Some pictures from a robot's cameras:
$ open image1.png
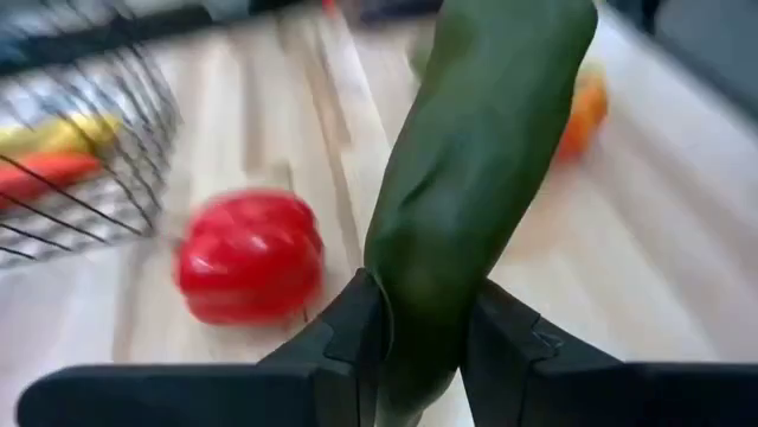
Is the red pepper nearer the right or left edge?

left

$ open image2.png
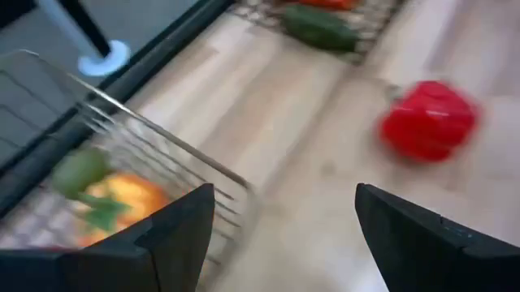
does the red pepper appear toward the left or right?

right

